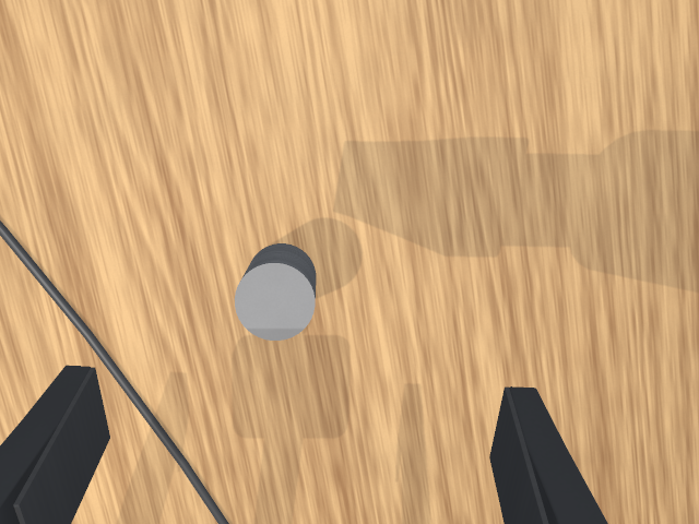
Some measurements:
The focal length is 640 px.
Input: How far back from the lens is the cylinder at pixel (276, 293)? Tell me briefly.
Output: The cylinder at pixel (276, 293) sits 0.246 metres from the camera.
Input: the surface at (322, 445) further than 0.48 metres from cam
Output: no
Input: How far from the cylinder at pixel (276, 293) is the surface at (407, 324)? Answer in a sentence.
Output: Taking depth into account, the surface at (407, 324) and the cylinder at pixel (276, 293) are 0.077 metres apart.
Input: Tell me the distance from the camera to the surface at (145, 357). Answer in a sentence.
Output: Measured from the camera, the surface at (145, 357) is 0.295 metres away.
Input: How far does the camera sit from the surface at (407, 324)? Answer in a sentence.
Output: Judging by eye, the surface at (407, 324) is 0.297 metres from the camera.
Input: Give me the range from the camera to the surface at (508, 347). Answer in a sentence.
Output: The surface at (508, 347) has a depth from the camera of 0.302 metres.
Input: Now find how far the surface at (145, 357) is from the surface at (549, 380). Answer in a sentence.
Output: The surface at (145, 357) lies at a distance from the surface at (549, 380) of about 0.192 metres.
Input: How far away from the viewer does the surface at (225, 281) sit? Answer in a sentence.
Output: Relative to the camera, the surface at (225, 281) sits at a depth of 0.290 metres.
